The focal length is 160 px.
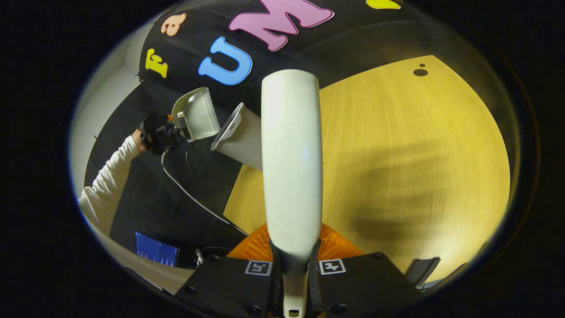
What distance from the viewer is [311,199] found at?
8.6 cm

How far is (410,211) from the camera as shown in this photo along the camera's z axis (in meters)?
0.198

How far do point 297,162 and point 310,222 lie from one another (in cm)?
4.3

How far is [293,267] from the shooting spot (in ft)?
0.286

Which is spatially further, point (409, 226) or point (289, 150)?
point (409, 226)

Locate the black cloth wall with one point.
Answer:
[353,38]

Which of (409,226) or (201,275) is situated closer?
(201,275)

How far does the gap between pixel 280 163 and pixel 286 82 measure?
55 mm

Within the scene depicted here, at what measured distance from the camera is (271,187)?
8.9 cm

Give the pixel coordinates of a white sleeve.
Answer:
(103,189)

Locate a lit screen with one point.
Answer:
[157, 249]

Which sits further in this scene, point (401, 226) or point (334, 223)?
point (334, 223)

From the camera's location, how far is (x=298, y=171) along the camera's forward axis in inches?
3.33

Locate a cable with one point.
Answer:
(189,193)

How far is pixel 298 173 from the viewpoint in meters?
0.085

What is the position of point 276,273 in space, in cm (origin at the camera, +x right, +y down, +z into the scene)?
(-0.4, 6.6, 5.9)

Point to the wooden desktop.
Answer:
[411,152]

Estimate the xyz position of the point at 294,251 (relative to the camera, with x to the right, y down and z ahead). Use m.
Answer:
(0.008, 0.069, 0.086)

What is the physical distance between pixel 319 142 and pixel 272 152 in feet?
0.090

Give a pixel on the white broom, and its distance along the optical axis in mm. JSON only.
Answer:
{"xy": [291, 165], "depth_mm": 85}

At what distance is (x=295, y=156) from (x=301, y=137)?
0.040 feet

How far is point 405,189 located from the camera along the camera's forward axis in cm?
22.7

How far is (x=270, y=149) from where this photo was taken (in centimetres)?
8.8
